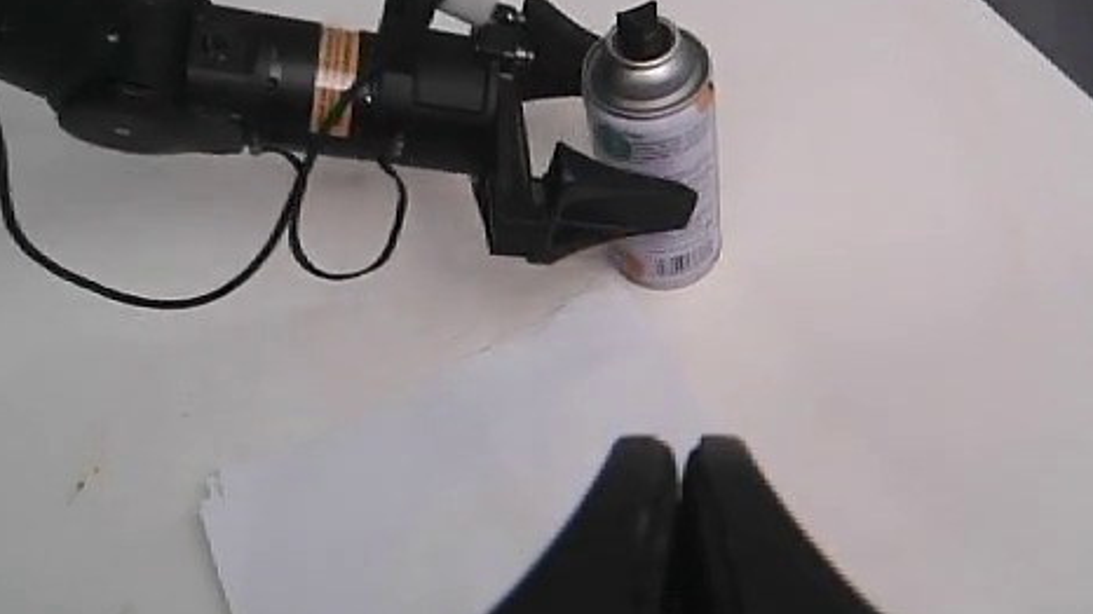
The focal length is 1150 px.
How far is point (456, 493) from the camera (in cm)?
53.4
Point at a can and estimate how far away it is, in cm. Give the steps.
Position in the image: (646, 80)
Edges: (597, 155), (715, 137)
Size in the image = √((715 - 597)² + (155 - 137)²) = 119 px
True size ≈ 5.4 cm
Distance = focal length · true size / size in the image = 1150 · 5.4 / 119 = 52.2 cm
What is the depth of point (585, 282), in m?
0.60
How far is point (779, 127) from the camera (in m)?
0.65
